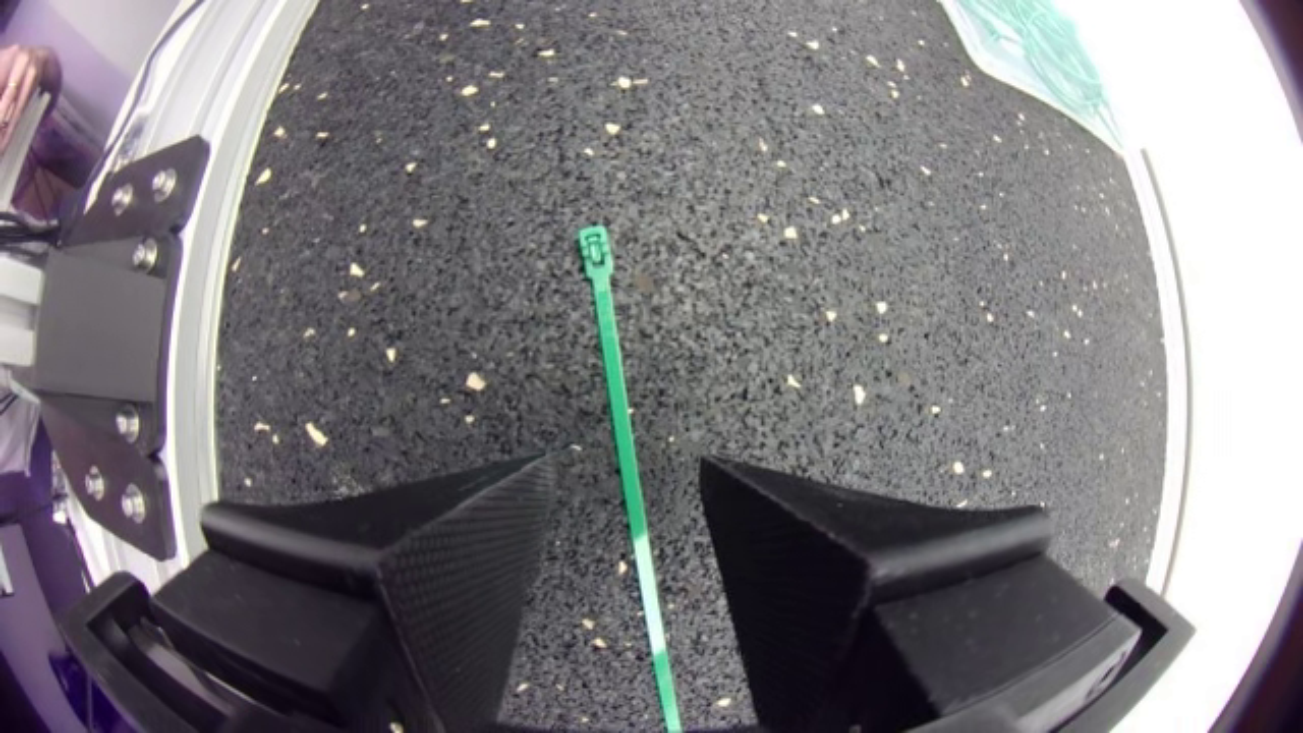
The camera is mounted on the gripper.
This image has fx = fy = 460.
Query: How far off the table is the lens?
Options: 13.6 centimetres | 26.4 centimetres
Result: 13.6 centimetres
